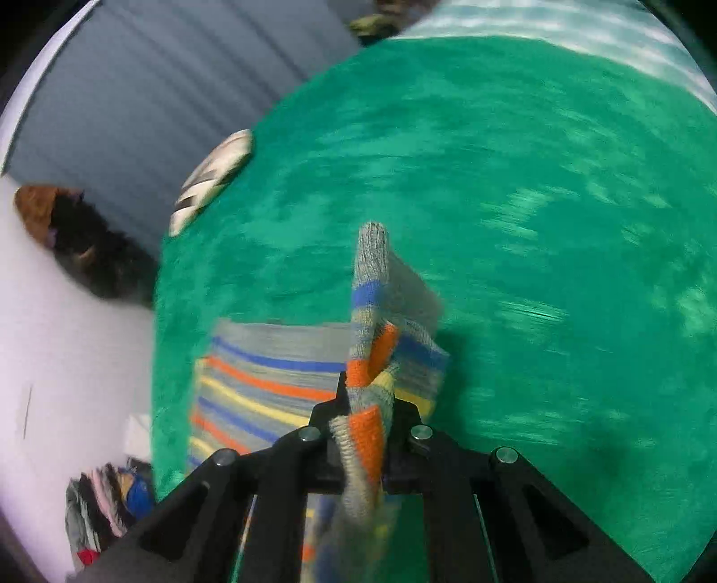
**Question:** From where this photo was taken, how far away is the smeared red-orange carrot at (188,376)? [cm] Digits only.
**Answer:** Not in frame

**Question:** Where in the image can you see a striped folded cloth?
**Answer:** (210,177)

